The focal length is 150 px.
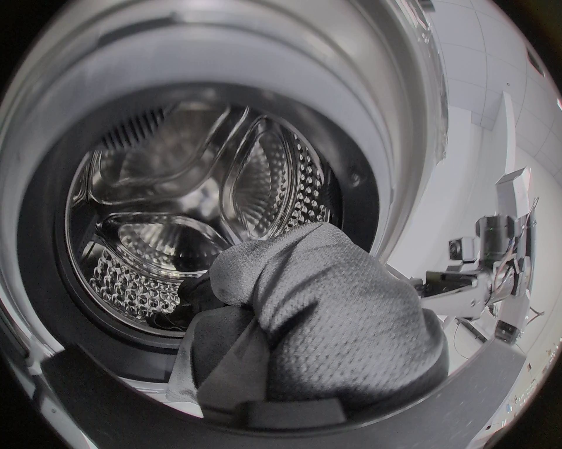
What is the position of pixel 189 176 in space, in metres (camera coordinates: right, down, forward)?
(-0.179, -0.093, 0.261)

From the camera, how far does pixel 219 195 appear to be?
0.314 meters

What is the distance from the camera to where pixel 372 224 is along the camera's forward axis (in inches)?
4.87

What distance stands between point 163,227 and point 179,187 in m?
0.103

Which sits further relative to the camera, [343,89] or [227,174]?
[227,174]

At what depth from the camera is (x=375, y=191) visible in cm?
9.4

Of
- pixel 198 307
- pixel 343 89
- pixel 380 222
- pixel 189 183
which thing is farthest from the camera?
pixel 189 183

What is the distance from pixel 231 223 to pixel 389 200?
33.2 centimetres

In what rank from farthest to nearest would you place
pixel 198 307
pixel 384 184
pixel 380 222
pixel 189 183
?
pixel 189 183
pixel 198 307
pixel 380 222
pixel 384 184

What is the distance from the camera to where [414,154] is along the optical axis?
110 millimetres

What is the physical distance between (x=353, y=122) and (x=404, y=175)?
0.116 m

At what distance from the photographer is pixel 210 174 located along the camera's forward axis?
284 millimetres

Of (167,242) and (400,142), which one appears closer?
(400,142)

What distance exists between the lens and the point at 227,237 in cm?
36.5

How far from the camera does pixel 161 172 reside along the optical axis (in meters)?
0.233

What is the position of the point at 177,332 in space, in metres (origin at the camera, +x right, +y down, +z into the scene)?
(-0.152, 0.160, 0.165)

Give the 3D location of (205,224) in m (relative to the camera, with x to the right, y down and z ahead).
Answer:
(-0.175, 0.002, 0.330)

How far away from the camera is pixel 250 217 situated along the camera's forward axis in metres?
0.392

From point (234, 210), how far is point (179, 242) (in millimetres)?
154

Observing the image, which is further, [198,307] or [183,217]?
[183,217]

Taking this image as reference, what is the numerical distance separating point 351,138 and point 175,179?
0.306 metres

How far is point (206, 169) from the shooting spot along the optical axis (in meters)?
0.277

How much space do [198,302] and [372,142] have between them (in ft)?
0.990
